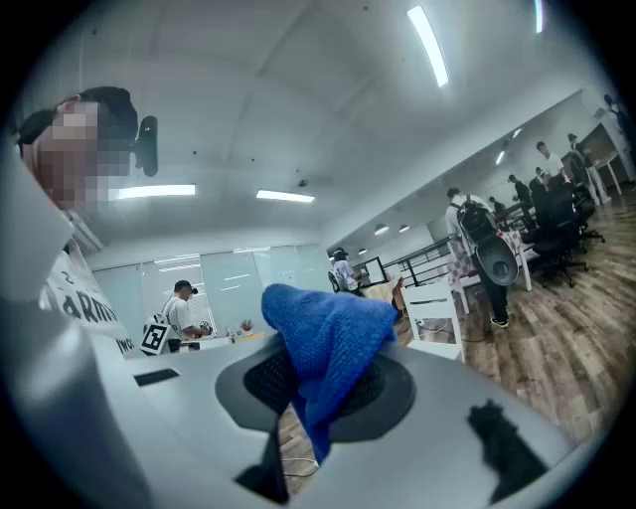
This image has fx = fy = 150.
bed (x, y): not in frame
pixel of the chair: (436, 317)
